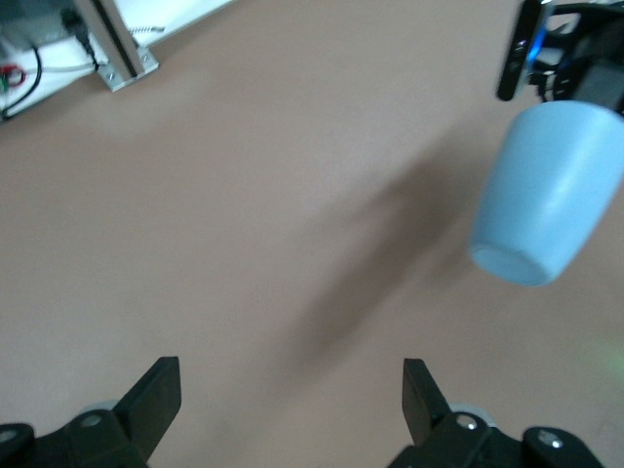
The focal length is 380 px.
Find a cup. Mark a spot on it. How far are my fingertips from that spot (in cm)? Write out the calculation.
Where the fingertips would meet: at (291, 381), depth: about 16.4 cm
Cup: at (550, 190), depth: about 20.4 cm
Forward = object depth - fingertip depth = 20.4 - 16.4 = 4.0 cm
Right of the fingertips: about 13.8 cm
Down from the fingertips: about -8.8 cm
Total distance = sqrt(forward^2 + right^2 + down^2) = sqrt(4.0^2 + 13.8^2 + (-8.8)^2) = 16.8 cm
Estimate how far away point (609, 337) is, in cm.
67.7
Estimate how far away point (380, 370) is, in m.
0.59
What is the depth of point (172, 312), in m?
0.55
